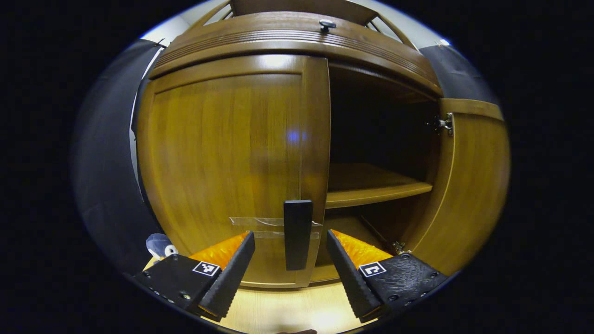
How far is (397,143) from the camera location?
0.30 meters

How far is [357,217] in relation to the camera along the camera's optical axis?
0.52m

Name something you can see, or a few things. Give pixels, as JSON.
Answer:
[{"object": "cabinet", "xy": [297, 41]}]

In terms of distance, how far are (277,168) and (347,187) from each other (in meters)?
0.12

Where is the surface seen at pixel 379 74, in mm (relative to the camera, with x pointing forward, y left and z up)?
(139, -114, 147)

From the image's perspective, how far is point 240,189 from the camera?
16.0 centimetres

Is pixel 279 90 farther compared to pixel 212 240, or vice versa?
pixel 212 240

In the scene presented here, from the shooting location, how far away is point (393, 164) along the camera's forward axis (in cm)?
32.0

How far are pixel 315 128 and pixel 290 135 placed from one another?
0.088 ft

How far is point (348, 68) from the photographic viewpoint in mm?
135

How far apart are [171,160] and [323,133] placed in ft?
0.62

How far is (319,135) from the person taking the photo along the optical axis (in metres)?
0.15

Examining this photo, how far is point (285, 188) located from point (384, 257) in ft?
0.42

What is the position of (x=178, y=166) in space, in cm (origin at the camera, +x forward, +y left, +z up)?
(14.2, 14.5, 0.3)

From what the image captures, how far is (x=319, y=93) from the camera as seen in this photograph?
13.4 centimetres

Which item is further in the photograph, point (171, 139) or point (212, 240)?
point (212, 240)

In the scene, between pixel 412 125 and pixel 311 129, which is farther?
pixel 412 125

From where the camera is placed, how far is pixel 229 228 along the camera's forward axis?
17.6cm
